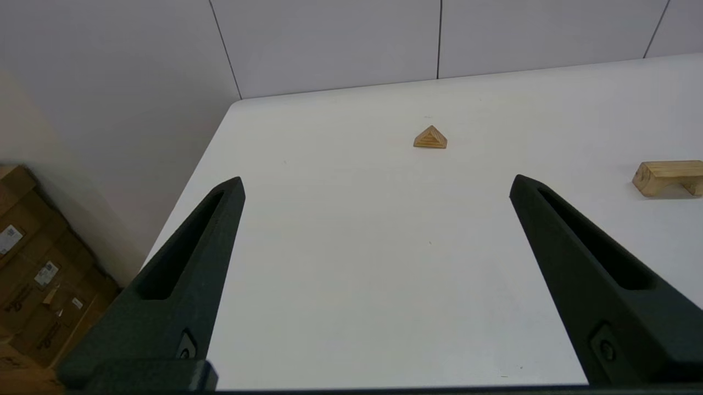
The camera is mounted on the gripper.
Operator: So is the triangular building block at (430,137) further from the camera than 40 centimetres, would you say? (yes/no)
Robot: Yes
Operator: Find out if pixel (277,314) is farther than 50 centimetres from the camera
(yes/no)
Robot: No
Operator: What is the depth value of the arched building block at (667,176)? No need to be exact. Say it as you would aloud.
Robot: Thirty-eight centimetres
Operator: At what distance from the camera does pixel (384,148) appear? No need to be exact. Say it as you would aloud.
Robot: Fifty-three centimetres
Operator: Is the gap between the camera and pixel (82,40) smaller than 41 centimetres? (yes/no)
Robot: No
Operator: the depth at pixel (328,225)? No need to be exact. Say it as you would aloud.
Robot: Forty-two centimetres
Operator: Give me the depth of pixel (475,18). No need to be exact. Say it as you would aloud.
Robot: Sixty-four centimetres
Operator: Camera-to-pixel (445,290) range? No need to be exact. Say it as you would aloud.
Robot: Thirty-four centimetres
